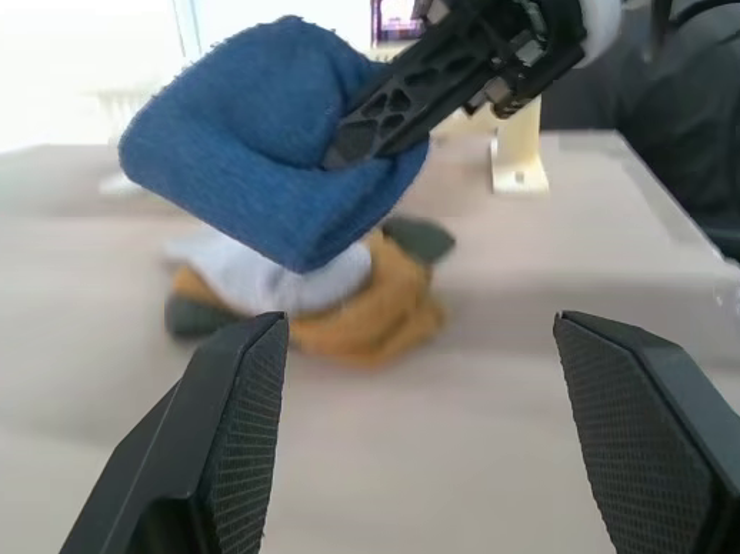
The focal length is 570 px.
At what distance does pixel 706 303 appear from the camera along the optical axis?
0.295 metres

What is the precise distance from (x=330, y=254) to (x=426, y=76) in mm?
69

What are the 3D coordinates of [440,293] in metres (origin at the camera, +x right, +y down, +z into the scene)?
(0.041, 0.010, 0.326)

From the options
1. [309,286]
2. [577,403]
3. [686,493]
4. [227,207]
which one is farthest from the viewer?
[309,286]

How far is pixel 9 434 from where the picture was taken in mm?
248

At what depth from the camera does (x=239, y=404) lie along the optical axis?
71 mm

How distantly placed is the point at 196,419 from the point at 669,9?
20.5 centimetres

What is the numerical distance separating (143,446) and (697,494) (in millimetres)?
63

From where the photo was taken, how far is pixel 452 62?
190mm

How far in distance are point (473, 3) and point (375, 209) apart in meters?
0.075

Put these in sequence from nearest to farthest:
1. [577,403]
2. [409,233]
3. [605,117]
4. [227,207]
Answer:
[577,403]
[227,207]
[409,233]
[605,117]

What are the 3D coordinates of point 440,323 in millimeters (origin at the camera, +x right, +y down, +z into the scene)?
(37, 24, 294)

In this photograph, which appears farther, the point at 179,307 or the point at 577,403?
the point at 179,307

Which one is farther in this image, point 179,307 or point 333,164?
point 179,307

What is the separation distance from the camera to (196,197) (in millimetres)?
192

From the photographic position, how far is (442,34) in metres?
0.189

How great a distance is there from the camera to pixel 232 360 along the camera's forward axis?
2.99 inches

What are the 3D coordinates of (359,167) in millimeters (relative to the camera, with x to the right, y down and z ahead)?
(-4, -38, 195)

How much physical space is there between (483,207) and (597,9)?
27.7 cm

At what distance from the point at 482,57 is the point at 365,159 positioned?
0.052m

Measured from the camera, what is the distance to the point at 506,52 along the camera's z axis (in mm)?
189

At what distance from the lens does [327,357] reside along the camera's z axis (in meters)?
0.276

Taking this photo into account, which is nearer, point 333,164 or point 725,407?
point 725,407
